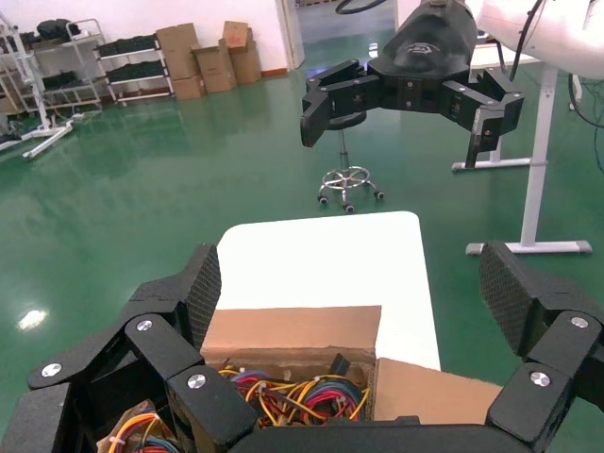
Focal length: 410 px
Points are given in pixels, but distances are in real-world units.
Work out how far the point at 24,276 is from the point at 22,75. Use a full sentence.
Taking depth into account, the point at 24,276 and the point at 22,75 are 440 centimetres apart.

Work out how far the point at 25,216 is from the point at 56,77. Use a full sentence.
Taking depth into account, the point at 25,216 and the point at 56,77 are 371 centimetres apart.

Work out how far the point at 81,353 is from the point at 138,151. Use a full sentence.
Taking depth into account, the point at 81,353 and the point at 138,151 are 441 centimetres apart.

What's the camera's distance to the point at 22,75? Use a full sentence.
In camera coordinates, the point at 22,75 has a depth of 569 centimetres.

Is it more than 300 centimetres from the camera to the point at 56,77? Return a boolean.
True

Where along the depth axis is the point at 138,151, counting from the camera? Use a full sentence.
The range from the camera to the point at 138,151 is 415 centimetres.

